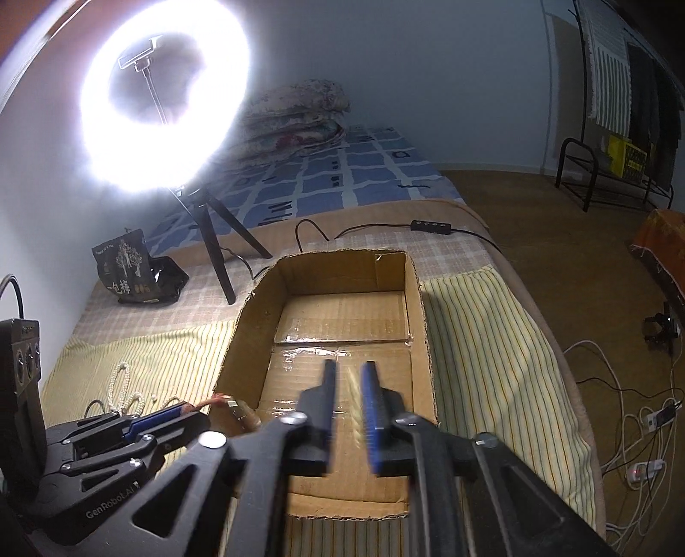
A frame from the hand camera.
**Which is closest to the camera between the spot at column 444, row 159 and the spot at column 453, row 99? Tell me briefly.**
The spot at column 453, row 99 is nearer the lens.

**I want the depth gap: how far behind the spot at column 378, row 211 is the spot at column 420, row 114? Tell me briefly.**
Approximately 29.1 inches.

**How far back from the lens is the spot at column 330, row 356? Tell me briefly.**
It's 10.9 inches away.

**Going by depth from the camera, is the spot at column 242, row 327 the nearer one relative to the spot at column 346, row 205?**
yes

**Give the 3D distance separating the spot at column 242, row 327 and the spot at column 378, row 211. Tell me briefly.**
Roughly 14.0 inches in a straight line.

